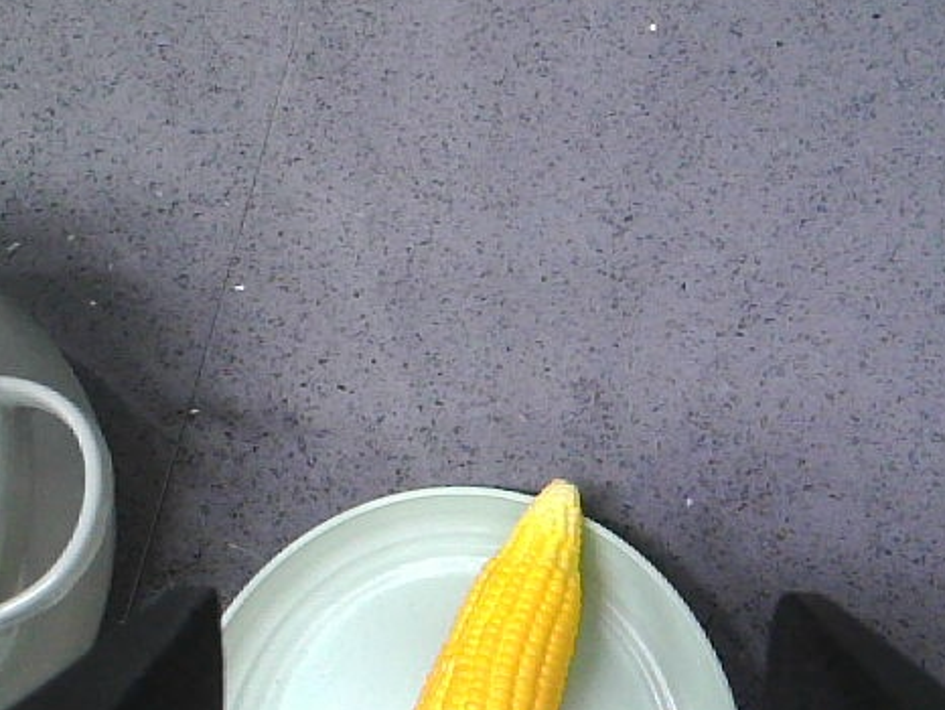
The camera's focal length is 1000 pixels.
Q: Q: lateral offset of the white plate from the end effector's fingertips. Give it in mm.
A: 60 millimetres to the left.
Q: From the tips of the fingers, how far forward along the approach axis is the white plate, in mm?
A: 219 millimetres.
